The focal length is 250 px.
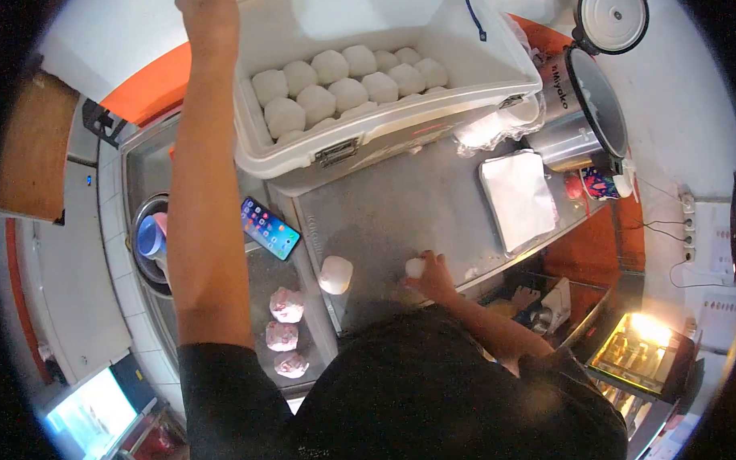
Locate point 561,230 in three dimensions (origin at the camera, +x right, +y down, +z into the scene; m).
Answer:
(0.721, 0.004, 0.711)

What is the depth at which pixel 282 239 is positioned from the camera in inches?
21.14

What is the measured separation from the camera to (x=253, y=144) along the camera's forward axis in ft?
0.728

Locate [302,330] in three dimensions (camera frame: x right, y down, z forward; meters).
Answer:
(-0.166, 0.253, 0.570)

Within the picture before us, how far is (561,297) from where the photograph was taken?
3.303 ft

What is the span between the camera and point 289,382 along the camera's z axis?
1.889 feet

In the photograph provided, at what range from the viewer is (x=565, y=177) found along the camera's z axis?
736 mm

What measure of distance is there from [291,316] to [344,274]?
6.31 inches

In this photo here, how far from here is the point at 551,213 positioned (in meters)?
0.663

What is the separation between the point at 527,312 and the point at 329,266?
1137mm

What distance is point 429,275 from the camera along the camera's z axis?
56.1 cm

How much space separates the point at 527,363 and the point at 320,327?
474 mm

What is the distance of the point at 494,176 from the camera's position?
2.079ft

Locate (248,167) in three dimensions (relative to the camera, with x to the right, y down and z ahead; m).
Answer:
(-0.116, -0.060, 0.213)

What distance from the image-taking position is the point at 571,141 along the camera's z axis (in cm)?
57.1
